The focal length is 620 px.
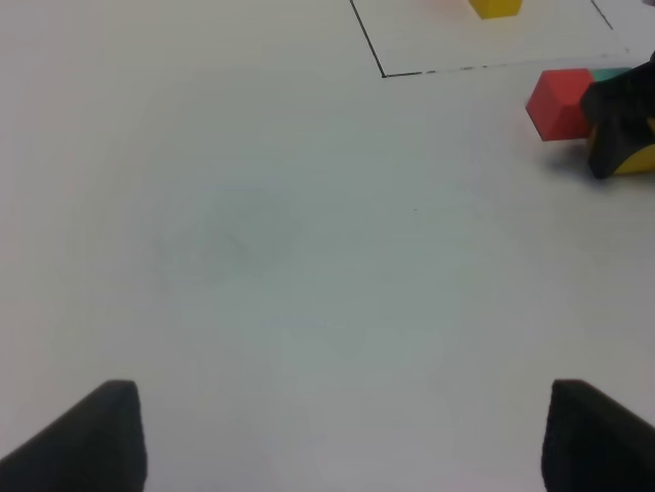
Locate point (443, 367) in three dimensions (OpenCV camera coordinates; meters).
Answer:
(0.069, 0.073, 0.365)

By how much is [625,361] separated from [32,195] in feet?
1.278

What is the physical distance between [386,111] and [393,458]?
0.266 meters

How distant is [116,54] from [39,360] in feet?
0.860

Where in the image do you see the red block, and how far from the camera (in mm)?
(557, 101), 459 mm

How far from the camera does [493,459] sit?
13.22 inches

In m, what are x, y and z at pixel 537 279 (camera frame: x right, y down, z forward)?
(0.137, 0.024, 0.406)

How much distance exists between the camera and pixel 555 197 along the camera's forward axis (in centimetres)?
44.7

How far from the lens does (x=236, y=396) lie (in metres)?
0.347

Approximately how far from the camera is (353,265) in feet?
1.319

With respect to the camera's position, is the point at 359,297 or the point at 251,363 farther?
the point at 359,297

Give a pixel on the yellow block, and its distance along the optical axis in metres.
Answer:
[641,159], 0.447 metres

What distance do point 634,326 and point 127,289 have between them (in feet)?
1.027

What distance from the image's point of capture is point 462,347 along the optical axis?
1.225 feet

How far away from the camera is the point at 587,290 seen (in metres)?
0.404

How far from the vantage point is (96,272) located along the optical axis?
38.7cm

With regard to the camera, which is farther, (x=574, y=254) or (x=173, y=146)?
(x=173, y=146)

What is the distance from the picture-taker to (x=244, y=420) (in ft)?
1.112
